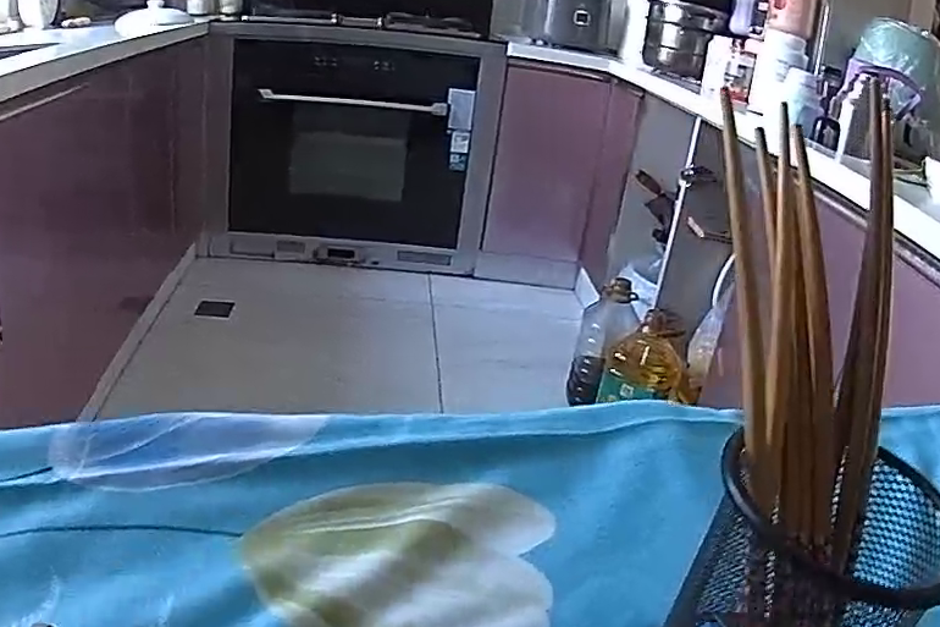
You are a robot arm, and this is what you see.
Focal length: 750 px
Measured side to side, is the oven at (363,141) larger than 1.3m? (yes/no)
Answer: No.
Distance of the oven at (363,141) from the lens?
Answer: 2.288m or so.
